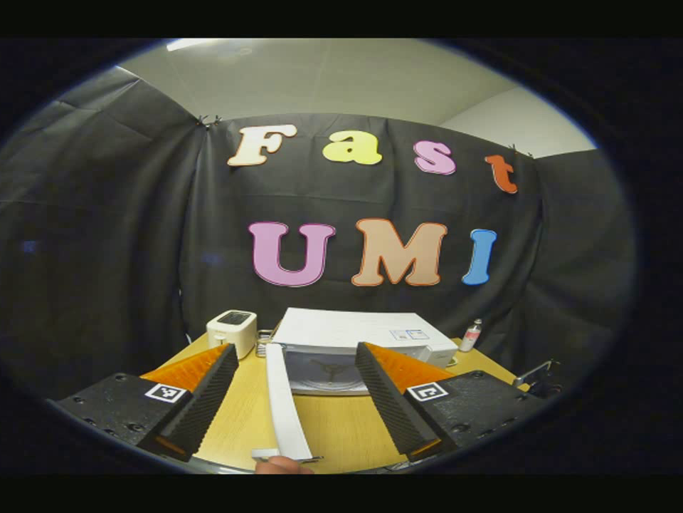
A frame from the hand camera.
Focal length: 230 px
1. Checking: how far is pixel (198, 268) from my camera right now? Roughly is fine.
69 cm.
2. Which one is closer up, pixel (410, 404) or pixel (297, 227)?
Pixel (410, 404).
3. What's the distance to pixel (311, 169) from the camera position? Roughly is fine.
68 cm.
4. Find the depth of pixel (366, 142). Roughly is fine.
68 cm.
5. distance from camera to pixel (472, 318)? Roughly is fine.
77 cm.
6. Quick sanity check: pixel (231, 281) more than 60 cm out from the camera?
Yes.
7. Find the real distance, not the image one, between pixel (472, 318) and pixel (231, 281). Roughly is fine.
93 cm.
